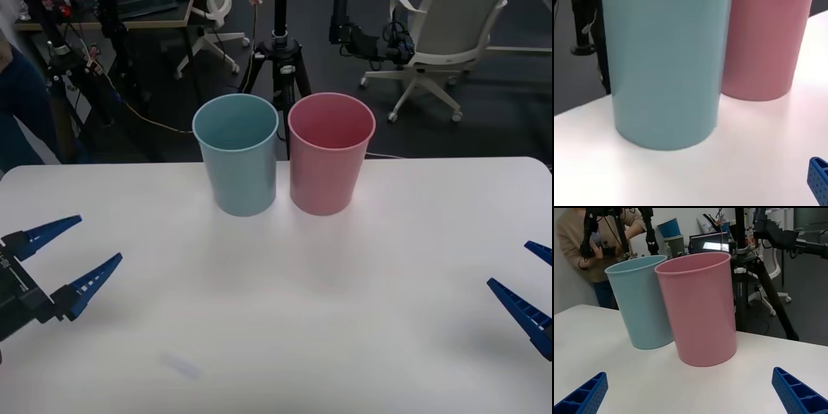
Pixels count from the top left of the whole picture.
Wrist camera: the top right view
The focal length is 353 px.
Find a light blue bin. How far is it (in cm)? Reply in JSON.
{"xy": [667, 47], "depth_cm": 37.6}
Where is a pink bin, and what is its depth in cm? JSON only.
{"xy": [765, 17], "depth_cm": 48.2}
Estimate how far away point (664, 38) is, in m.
0.369
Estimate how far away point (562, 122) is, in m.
0.500
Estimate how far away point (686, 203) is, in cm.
38.2
